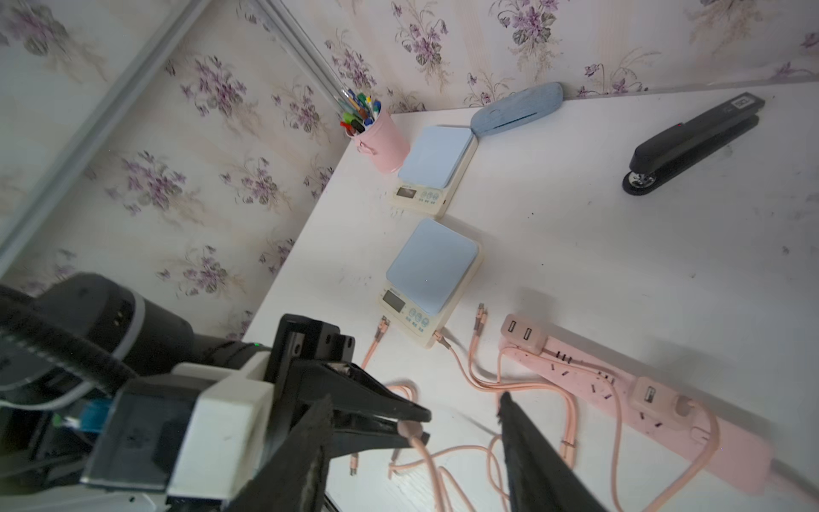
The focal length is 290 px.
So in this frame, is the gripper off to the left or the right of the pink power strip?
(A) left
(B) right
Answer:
A
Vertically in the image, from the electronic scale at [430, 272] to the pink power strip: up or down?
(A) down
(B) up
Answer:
A
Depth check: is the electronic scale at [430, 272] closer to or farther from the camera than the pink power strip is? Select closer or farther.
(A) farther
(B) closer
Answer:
A
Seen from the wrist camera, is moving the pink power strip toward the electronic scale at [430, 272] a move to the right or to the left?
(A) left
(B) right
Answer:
A
